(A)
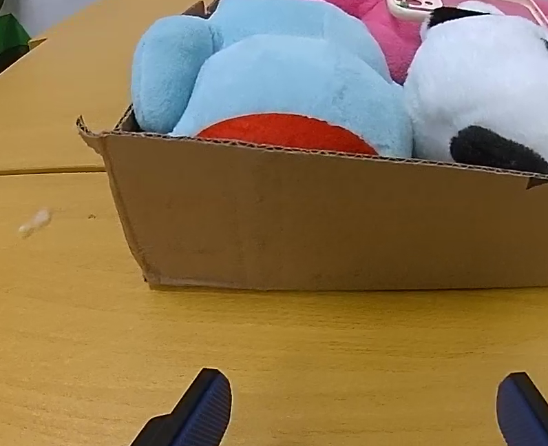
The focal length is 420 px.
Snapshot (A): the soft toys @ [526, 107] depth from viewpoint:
16 cm
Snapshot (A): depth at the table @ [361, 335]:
19 cm
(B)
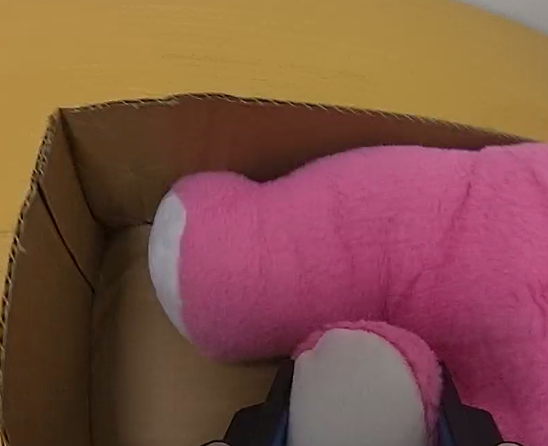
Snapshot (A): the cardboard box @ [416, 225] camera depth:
17 cm
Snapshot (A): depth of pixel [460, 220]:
17 cm
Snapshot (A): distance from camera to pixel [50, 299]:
21 cm
